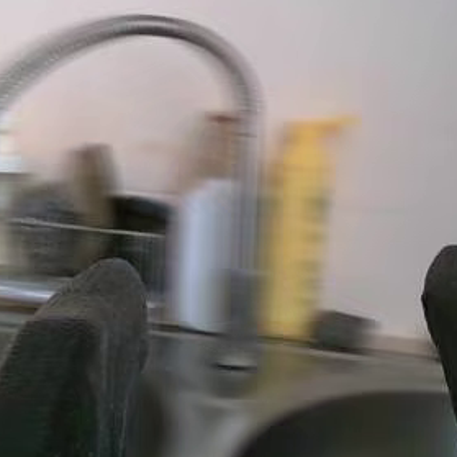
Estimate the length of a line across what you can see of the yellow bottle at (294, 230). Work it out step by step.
Actual size ≈ 19.0 cm
Edges: (276, 334), (315, 120)
Size in the image = √((315 − 276)² + (334 − 120)²) = 218 px
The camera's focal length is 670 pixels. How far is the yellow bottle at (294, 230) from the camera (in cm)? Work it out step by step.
Depth = focal length × actual size ÷ size in the image = 670 × 19.0 ÷ 218 = 58.4 cm
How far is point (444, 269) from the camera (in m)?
0.100
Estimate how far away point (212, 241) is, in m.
0.564
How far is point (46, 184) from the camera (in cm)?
59.0
